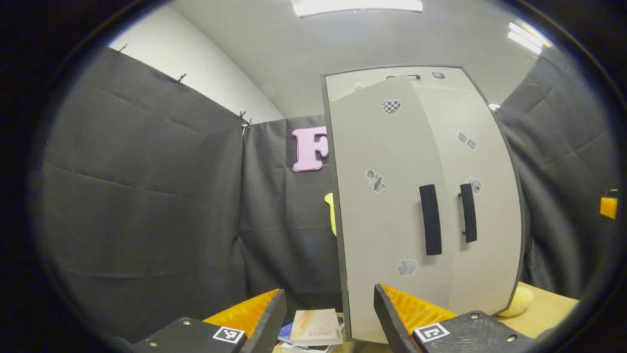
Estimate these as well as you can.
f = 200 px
Operator: Camera-wise, the point at (x=244, y=189) or the point at (x=293, y=295), which is closer?
Robot: Comparing the point at (x=244, y=189) and the point at (x=293, y=295), the smaller distance from the camera belongs to the point at (x=293, y=295).
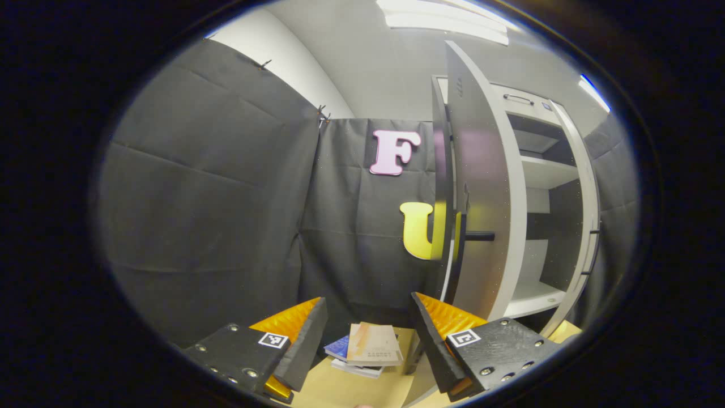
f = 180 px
Operator: Camera-wise, the point at (x=301, y=132) or the point at (x=336, y=85), which is closer?
Robot: Comparing the point at (x=301, y=132) and the point at (x=336, y=85), the smaller distance from the camera belongs to the point at (x=301, y=132).
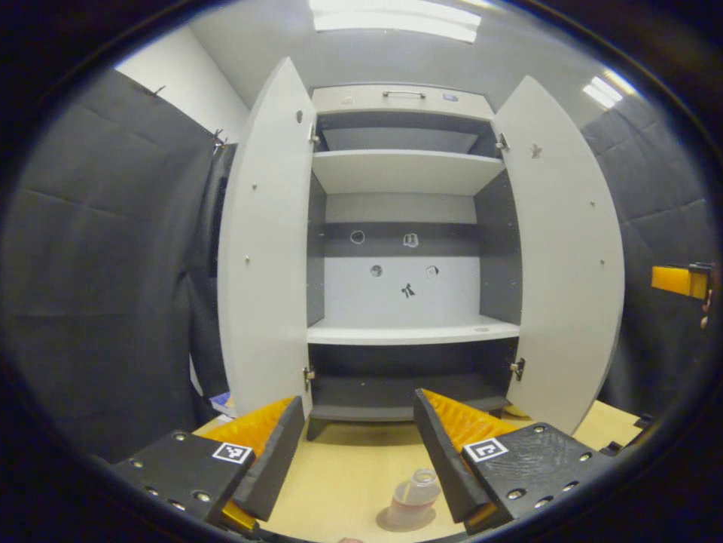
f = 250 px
Operator: Camera-wise, the point at (x=177, y=294) or the point at (x=196, y=200), which is closer?
Robot: Comparing the point at (x=177, y=294) and the point at (x=196, y=200), the smaller distance from the camera belongs to the point at (x=177, y=294).
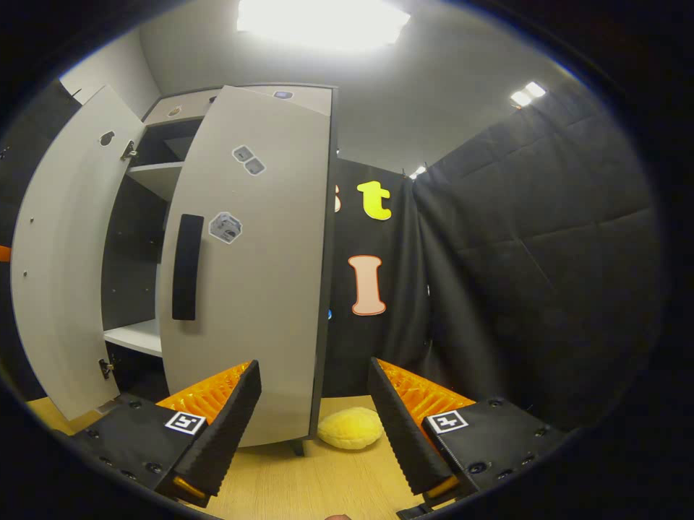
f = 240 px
Operator: Camera-wise, the point at (x=468, y=330) or the point at (x=228, y=297), which is closer?
Robot: Comparing the point at (x=468, y=330) and the point at (x=228, y=297), the smaller distance from the camera belongs to the point at (x=228, y=297).
